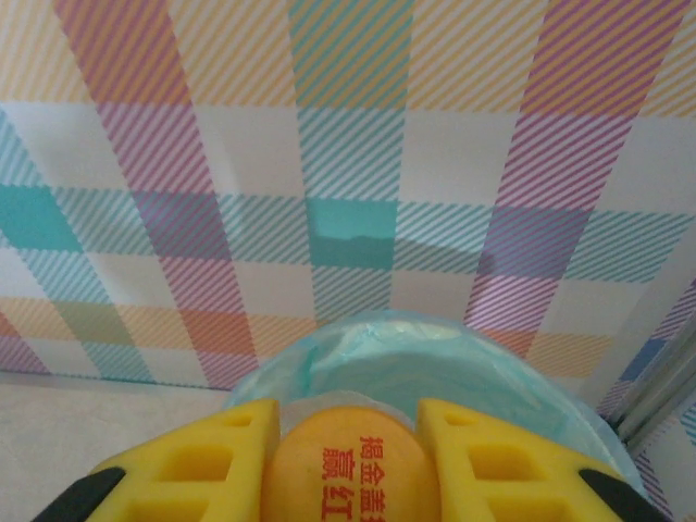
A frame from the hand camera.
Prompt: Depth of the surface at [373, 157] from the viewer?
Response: Roughly 14.5 inches.

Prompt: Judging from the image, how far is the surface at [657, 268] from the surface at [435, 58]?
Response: Around 12.2 inches.

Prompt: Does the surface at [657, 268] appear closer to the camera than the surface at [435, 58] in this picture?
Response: no

